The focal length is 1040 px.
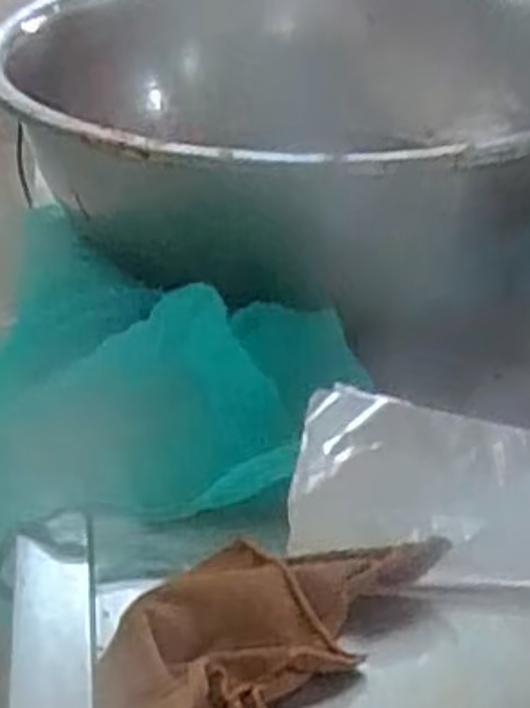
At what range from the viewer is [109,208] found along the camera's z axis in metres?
1.029

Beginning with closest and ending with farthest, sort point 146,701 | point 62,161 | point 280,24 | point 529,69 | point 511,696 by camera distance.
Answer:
point 146,701, point 511,696, point 62,161, point 529,69, point 280,24

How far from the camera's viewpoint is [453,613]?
27.77 inches

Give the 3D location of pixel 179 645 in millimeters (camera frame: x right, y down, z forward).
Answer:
(-54, 185, 644)

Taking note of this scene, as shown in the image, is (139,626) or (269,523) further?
(269,523)

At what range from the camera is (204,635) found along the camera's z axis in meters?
0.641

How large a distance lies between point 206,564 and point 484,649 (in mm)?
198

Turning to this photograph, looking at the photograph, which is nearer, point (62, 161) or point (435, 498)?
point (435, 498)

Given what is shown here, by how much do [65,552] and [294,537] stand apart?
6.51 inches

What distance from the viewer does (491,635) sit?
697 mm

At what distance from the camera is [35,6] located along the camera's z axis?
122.1cm

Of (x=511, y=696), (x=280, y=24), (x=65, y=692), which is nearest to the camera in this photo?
(x=511, y=696)

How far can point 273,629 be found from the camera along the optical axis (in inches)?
25.28

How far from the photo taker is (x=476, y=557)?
73.0 cm

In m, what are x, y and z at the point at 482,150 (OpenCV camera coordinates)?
(0.175, -0.163, 0.862)

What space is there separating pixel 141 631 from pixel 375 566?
0.561 ft

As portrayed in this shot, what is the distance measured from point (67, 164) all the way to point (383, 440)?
1.338 ft

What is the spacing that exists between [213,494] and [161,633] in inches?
5.27

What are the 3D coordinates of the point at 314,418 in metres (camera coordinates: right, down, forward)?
(0.036, 0.047, 0.753)

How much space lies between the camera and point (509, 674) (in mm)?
680

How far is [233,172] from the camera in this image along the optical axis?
916mm

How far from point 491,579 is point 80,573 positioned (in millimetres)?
290
